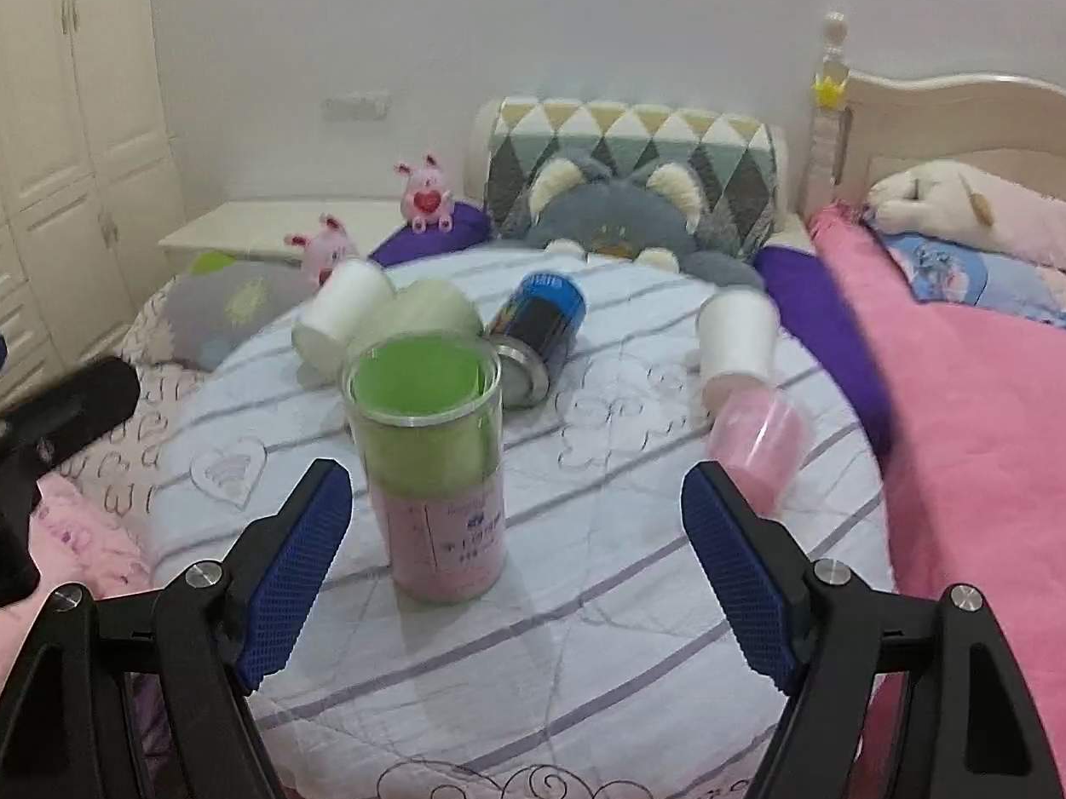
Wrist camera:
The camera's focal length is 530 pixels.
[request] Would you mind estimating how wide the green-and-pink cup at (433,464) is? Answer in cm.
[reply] about 5.9 centimeters
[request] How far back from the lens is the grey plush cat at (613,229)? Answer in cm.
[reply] about 98.8 centimeters
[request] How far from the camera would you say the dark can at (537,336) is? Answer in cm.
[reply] about 37.4 centimeters
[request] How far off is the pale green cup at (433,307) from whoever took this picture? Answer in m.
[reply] about 0.383 meters
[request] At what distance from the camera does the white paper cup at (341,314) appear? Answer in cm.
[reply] about 41.4 centimeters
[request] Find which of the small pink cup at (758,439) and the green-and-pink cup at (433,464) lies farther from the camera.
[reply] the small pink cup
